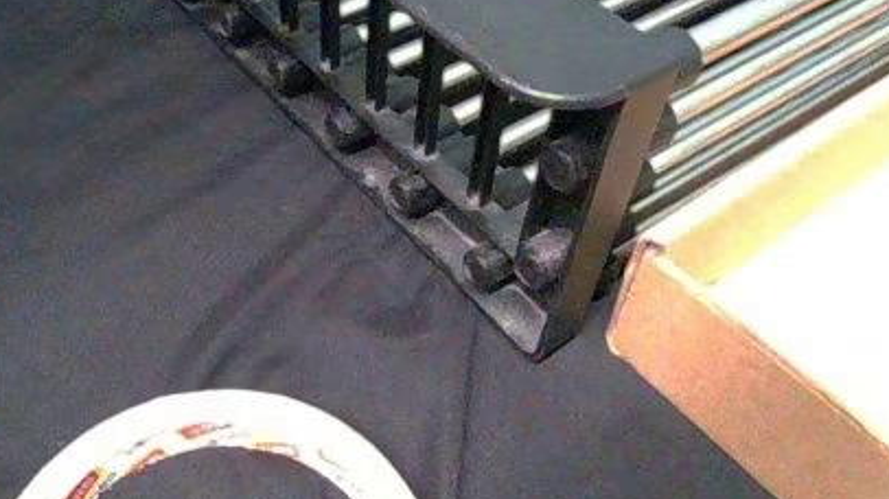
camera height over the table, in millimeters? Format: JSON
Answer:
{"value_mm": 181}
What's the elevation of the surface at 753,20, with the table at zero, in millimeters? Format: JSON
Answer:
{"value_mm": 77}
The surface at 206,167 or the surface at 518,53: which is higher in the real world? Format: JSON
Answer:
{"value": "surface at 518,53"}
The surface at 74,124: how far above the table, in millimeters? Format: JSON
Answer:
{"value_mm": 0}
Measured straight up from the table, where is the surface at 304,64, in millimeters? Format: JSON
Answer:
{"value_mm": 16}
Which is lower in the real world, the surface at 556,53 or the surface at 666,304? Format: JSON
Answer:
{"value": "surface at 666,304"}
